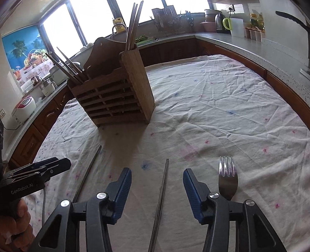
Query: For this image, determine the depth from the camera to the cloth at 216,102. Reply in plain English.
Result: Relative to the camera, the cloth at 216,102 sits at a depth of 23.2 cm.
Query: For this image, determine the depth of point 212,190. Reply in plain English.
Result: Relative to the camera, point 212,190 sits at a depth of 12.5 cm.
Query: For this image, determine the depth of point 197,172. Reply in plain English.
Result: Relative to the camera, point 197,172 sits at a depth of 14.8 cm.
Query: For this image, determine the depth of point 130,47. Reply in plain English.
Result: Relative to the camera, point 130,47 sits at a depth of 19.2 cm.
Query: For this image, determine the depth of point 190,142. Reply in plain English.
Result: Relative to the camera, point 190,142 sits at a depth of 18.6 cm.
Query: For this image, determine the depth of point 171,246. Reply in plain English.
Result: Relative to the camera, point 171,246 sits at a depth of 9.0 cm.
